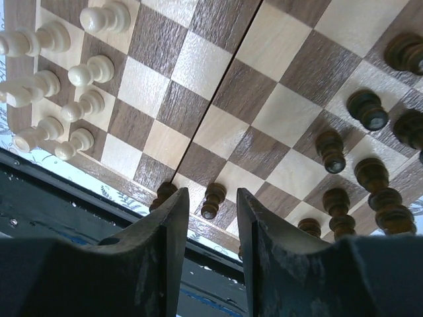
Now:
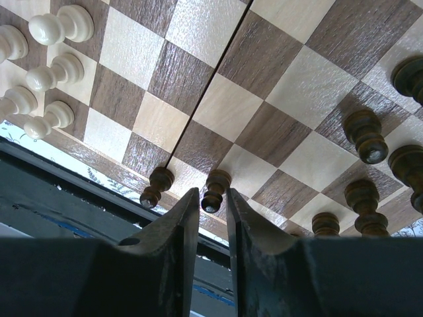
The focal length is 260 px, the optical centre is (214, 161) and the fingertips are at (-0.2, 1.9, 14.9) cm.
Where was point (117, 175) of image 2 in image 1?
[129, 190]
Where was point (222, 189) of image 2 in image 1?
[218, 200]
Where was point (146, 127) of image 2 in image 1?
[154, 148]
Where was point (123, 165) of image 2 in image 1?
[134, 181]
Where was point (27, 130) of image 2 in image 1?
[57, 152]
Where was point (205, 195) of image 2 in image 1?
[204, 204]
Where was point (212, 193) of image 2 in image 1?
[210, 202]
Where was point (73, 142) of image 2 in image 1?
[91, 162]
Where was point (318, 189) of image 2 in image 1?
[300, 197]
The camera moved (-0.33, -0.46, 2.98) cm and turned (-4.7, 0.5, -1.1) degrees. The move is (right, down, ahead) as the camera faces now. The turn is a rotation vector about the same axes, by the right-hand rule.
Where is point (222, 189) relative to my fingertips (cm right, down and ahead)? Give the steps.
Match in image 1: (218, 200)
Lens distortion: small
Without the rotation = (218, 200) rotated by (4.7, -0.5, 1.1) degrees = (215, 178)
Shift in y = 178 − 189 = -11 px
Pixels from centre = 178 − 161 = 17 px
Depth = (focal length × move down − pixels from centre × move ahead) ÷ shift = (260 × (-0.46) − 17 × 2.98) ÷ (-11) = (-119.6 − 50.66) ÷ (-11) = -170.26 ÷ (-11) = 15.5 cm
Right of the camera = (x − centre x) × depth ÷ focal length = (222 − 214) × 15.5 ÷ 260 = 0.5 cm
Down from the camera = (y − centre y) × depth ÷ focal length = (189 − 161) × 15.5 ÷ 260 = 1.7 cm
From the fingertips = (right, down, depth) − fingertips = (0.5, 1.7, 15.5) − (-0.2, 1.9, 14.9) = (0.7, -0.2, 0.6) cm
Between the fingers? maybe
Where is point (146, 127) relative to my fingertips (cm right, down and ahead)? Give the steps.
Match in image 1: (154, 148)
Lens distortion: small
Without the rotation = (154, 148) rotated by (4.7, -0.5, 1.1) degrees = (152, 125)
Shift in x = 152 − 146 = 6 px, too small to triangulate
Depth by eye ≈ 15.6 cm
Right of the camera = (x − centre x) × depth ÷ focal length = (146 − 214) × 15.6 ÷ 260 = -4.1 cm
Down from the camera = (y − centre y) × depth ÷ focal length = (127 − 161) × 15.6 ÷ 260 = -2.0 cm
From the fingertips = (right, down, depth) − fingertips = (-4.1, -2.0, 15.6) − (-0.2, 1.9, 14.9) = (-3.9, -3.9, 0.7) cm
Between the fingers? no
